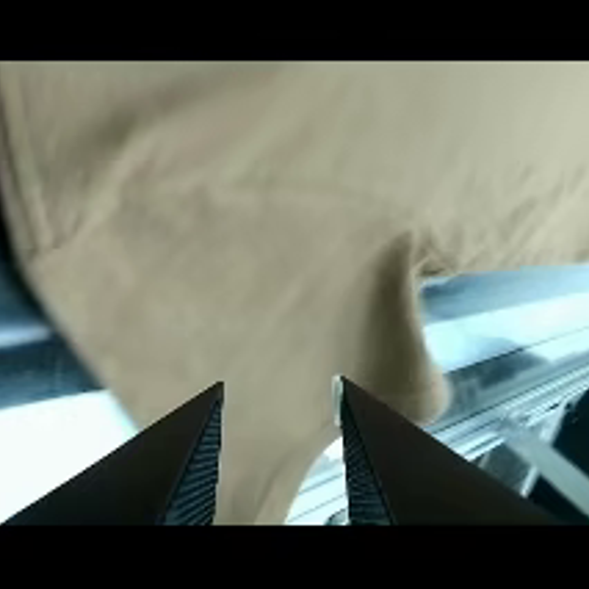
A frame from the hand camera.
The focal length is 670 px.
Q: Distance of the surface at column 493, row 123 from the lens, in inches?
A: 13.3 inches
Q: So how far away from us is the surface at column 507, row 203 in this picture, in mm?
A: 385 millimeters
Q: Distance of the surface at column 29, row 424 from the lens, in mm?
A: 213 millimeters
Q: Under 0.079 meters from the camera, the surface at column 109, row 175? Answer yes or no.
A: no
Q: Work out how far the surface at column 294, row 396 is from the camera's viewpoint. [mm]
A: 312 millimeters
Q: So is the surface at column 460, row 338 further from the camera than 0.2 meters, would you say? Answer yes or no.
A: yes
